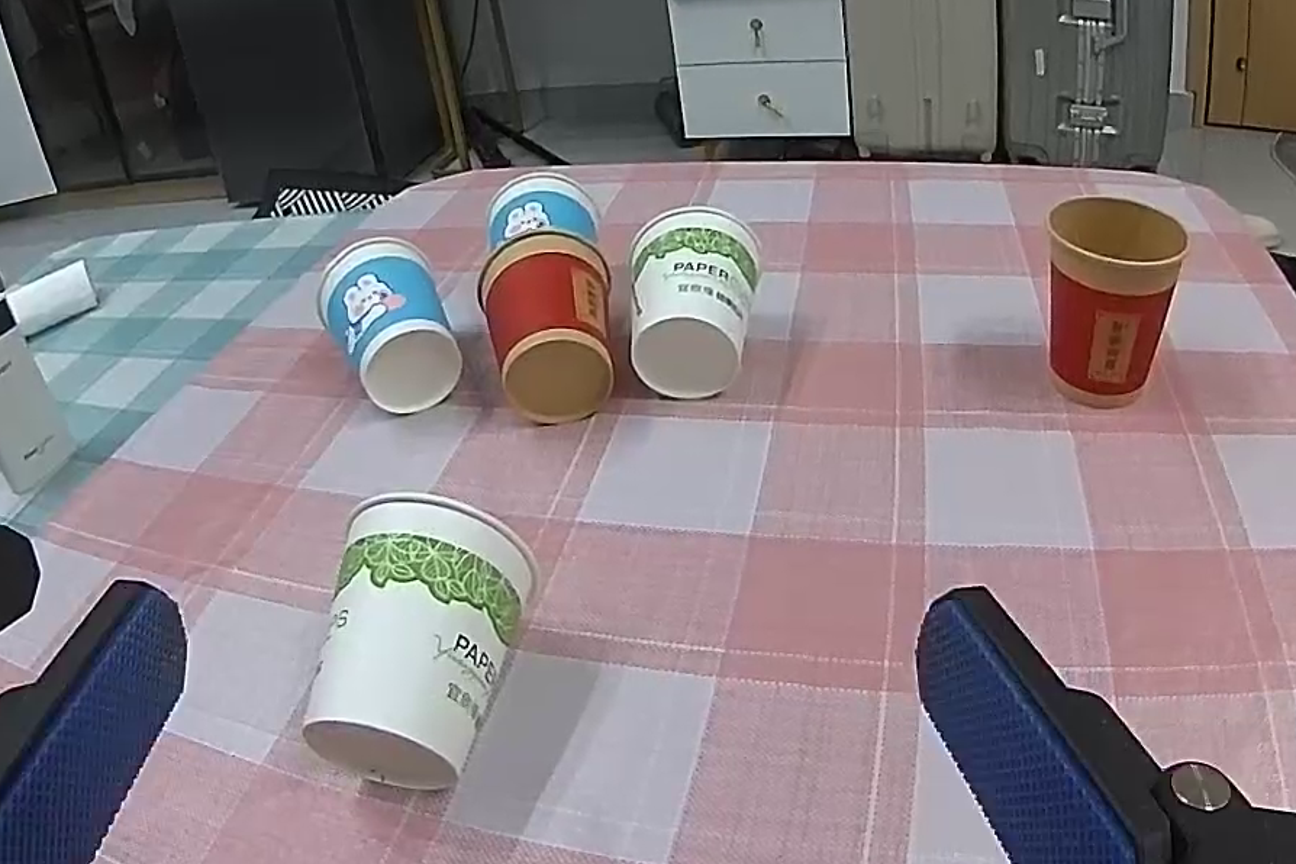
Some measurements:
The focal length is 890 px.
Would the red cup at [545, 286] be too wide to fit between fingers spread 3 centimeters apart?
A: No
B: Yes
B
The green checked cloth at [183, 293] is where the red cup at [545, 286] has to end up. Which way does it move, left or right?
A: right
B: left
B
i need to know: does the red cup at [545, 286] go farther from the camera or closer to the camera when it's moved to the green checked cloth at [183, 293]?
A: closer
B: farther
B
